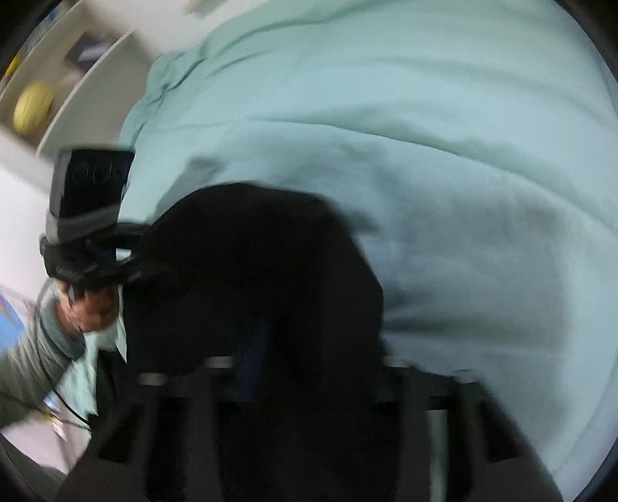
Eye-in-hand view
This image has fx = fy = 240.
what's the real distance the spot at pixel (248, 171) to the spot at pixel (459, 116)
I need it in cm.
Approx. 20.6 cm
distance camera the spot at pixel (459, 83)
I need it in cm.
Approx. 12.8 cm
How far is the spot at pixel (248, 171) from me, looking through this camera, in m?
Approx. 0.234 m
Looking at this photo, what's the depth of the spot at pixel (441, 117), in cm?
Approx. 13.6 cm
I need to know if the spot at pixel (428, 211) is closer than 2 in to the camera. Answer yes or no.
No
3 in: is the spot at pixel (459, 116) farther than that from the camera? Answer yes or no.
Yes
